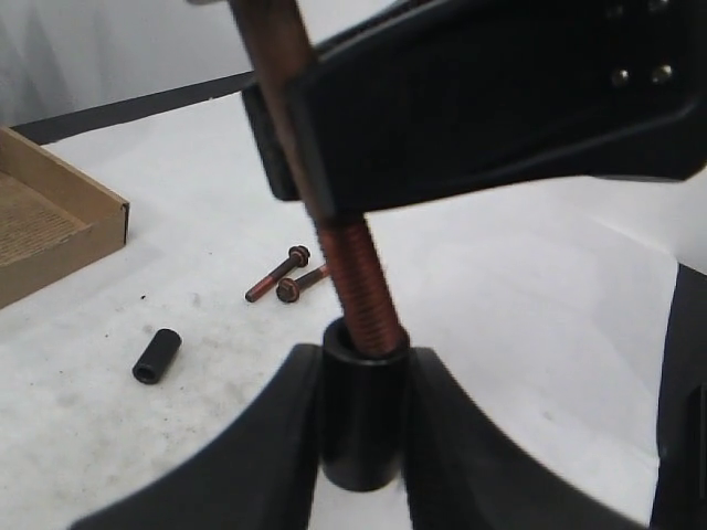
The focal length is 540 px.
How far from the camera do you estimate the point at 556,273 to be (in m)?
0.553

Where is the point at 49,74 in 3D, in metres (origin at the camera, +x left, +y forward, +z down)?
(0.641, 1.157, -0.351)

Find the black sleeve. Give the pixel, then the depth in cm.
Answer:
[359,443], 10.6 cm

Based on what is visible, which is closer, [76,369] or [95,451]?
[95,451]

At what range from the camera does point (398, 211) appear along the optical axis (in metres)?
0.585

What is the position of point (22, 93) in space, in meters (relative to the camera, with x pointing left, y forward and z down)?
(0.749, 1.243, -0.334)

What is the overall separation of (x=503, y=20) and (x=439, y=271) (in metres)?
0.442

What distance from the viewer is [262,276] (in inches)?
17.61

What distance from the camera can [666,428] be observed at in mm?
407

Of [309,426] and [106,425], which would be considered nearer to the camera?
[309,426]

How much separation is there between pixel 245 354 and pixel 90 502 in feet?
0.418

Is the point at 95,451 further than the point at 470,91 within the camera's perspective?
Yes

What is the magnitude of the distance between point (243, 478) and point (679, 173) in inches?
3.21

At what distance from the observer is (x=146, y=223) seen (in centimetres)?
47.2

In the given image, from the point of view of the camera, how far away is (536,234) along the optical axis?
24.07 inches

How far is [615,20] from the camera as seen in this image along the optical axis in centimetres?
8.1

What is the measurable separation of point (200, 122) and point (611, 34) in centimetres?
63.1

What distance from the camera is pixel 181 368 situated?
13.94 inches
